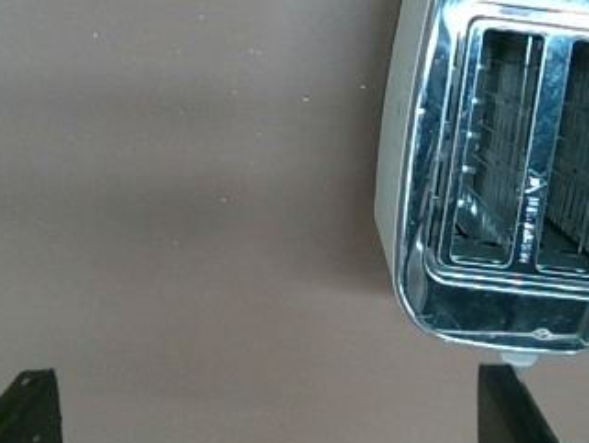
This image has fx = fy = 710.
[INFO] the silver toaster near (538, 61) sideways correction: 14.2 cm to the right
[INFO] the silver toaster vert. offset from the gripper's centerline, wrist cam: 6.5 cm up
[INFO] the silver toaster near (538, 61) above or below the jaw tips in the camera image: above
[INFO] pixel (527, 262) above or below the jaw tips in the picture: above
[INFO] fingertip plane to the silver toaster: 25.5 cm
